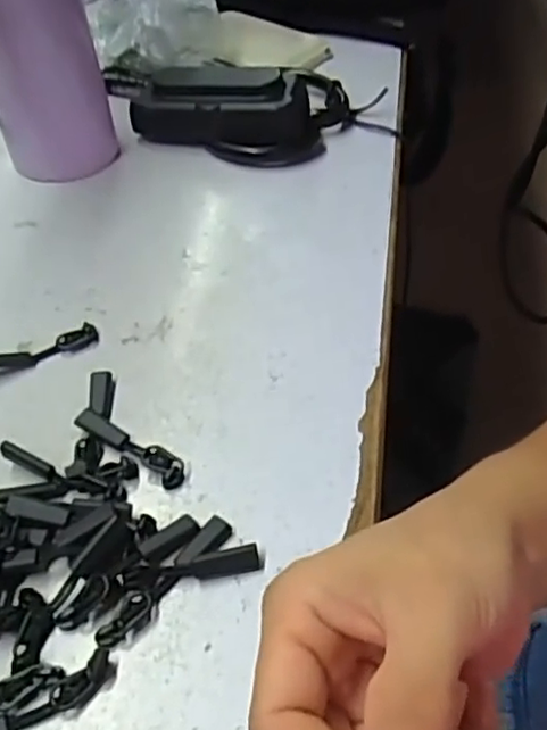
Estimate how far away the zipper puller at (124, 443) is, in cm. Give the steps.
Edge pixels: (83, 410), (183, 481)
True size: about 5.1 cm
Apparent size = sqrt((183 - 83)^2 + (481 - 410)^2) = 123 px
Focal length: about 720 px
Distance = focal length * true size / apparent size = 720 * 5.1 / 123 = 29.9 cm
